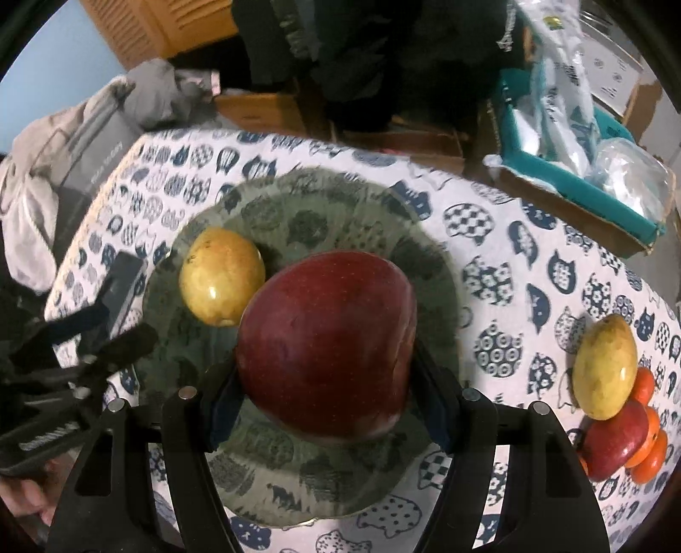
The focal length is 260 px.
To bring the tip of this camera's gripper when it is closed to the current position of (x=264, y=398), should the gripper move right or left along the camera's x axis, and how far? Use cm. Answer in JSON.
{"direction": "left", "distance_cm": 2.3}

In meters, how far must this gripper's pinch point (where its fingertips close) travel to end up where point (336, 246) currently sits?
0.101

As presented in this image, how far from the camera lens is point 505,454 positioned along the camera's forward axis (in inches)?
4.77

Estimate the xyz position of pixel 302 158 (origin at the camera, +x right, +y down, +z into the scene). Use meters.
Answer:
(-0.026, -0.114, 0.238)

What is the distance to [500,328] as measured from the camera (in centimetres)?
14.4

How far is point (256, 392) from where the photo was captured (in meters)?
0.082

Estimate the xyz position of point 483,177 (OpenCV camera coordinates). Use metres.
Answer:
(0.237, -0.150, 0.333)

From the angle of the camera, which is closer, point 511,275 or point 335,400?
point 335,400

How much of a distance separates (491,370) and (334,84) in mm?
429

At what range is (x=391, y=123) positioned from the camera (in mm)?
596

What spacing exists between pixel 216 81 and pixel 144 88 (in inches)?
10.43

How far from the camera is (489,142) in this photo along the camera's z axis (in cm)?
32.0

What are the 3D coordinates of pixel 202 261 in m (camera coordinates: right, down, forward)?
(-0.087, -0.009, 0.165)

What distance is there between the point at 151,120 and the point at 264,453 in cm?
76.0

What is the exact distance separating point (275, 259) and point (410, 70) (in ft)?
1.396

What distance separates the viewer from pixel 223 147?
0.878ft

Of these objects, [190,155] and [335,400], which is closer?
[335,400]

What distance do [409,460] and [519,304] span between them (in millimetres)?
126

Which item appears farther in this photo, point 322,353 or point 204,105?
point 204,105

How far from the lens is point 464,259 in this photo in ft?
0.548

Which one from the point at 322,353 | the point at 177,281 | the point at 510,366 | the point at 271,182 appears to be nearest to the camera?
the point at 322,353

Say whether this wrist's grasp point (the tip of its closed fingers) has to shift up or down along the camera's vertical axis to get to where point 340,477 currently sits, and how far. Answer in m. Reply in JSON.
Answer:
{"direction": "down", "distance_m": 0.099}

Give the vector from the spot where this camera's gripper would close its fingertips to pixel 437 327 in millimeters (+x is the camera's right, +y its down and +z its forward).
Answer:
(68, -3, 25)

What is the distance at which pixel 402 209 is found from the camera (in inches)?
7.56

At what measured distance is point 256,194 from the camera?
0.242 metres

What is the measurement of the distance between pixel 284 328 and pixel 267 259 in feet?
0.532

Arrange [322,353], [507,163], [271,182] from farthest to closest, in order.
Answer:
[507,163]
[271,182]
[322,353]
